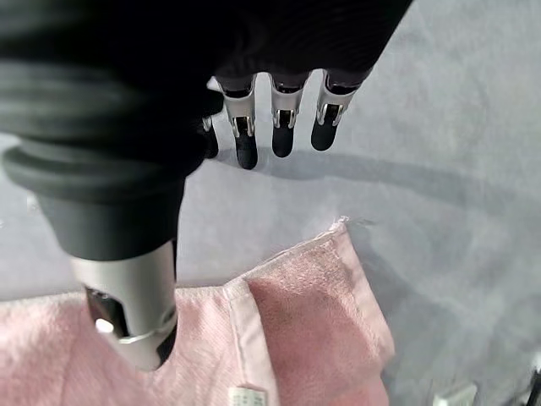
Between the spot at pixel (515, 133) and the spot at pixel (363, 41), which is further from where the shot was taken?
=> the spot at pixel (515, 133)
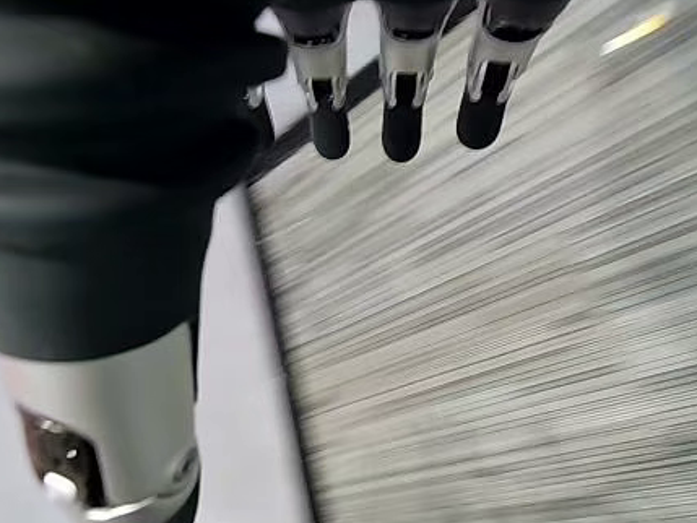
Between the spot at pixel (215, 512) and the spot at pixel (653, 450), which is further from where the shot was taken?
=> the spot at pixel (215, 512)
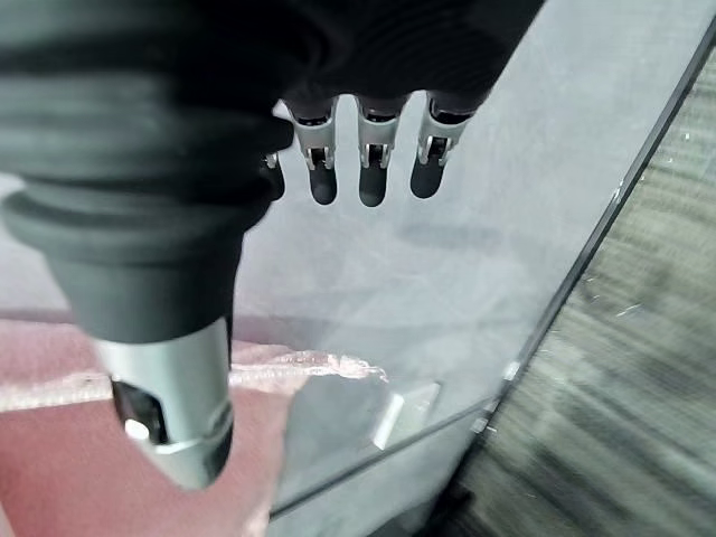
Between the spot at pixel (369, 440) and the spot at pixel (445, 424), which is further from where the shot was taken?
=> the spot at pixel (445, 424)
